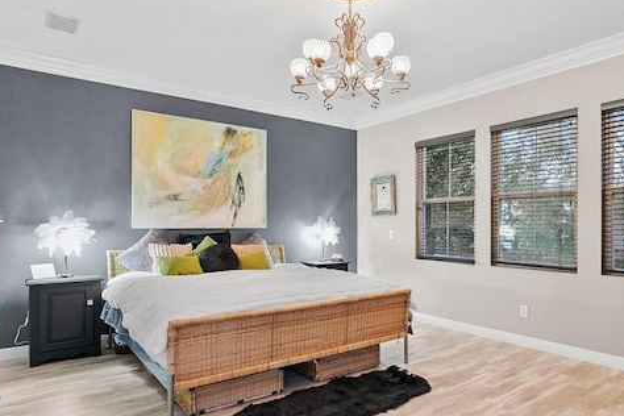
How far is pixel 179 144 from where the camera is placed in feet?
16.3

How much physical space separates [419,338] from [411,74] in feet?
9.11

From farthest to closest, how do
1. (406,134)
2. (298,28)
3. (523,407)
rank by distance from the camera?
(406,134) → (298,28) → (523,407)

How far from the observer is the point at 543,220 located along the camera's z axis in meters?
4.08

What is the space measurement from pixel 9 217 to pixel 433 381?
399cm

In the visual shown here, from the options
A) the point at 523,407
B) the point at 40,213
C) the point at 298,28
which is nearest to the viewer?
the point at 523,407

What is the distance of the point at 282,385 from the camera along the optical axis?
3.05m

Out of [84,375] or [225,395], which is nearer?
[225,395]

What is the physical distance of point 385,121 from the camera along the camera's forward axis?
597cm

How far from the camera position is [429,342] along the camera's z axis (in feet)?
14.1

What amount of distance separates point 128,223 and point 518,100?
13.8ft

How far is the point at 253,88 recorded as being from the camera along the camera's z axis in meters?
5.10

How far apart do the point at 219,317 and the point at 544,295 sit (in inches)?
122

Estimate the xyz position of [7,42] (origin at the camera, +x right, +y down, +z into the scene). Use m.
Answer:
(-2.60, -1.41, 4.04)

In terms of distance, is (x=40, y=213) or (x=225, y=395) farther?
(x=40, y=213)

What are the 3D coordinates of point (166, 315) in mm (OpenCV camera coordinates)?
(-872, 655, 2660)

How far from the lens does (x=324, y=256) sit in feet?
19.9

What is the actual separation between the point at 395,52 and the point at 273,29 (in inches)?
44.0

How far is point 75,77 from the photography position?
4.49 metres

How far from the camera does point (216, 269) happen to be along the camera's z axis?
4.49m

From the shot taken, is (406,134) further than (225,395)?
Yes

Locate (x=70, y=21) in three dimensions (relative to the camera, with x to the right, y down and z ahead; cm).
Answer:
(-184, -142, 357)

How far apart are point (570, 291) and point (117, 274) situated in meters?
4.39
